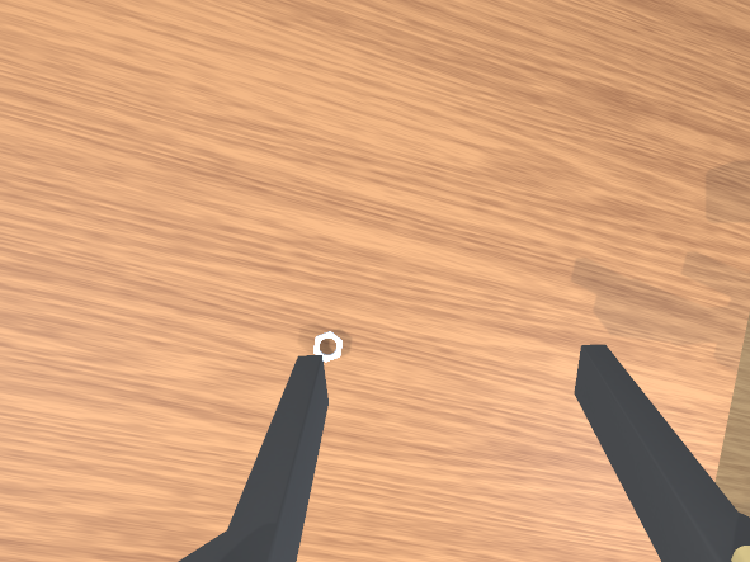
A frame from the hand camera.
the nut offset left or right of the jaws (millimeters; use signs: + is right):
-65
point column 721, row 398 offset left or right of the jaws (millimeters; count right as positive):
+258
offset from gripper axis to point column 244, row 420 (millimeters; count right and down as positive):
-124, +159
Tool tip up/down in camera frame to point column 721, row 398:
down
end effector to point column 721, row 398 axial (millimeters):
227
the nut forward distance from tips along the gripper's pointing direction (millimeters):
192
